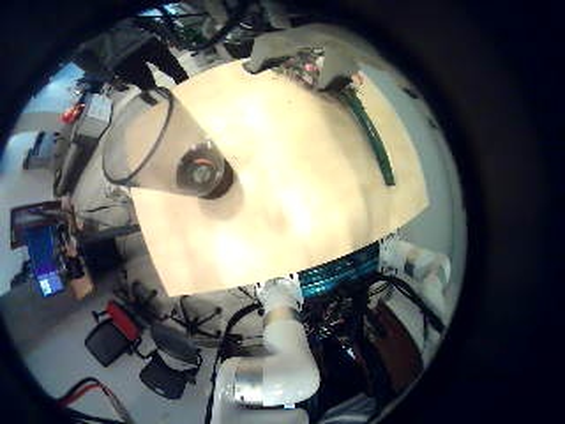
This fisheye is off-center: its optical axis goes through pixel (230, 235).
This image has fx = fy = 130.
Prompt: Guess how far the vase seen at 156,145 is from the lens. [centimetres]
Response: 8.9

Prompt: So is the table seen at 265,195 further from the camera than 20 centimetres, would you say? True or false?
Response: true

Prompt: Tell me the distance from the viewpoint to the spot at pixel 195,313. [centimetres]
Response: 135.4

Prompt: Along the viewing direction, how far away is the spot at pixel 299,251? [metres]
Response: 0.315

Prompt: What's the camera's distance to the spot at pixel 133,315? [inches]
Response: 45.1

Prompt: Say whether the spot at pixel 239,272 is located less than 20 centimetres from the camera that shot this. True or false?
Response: false

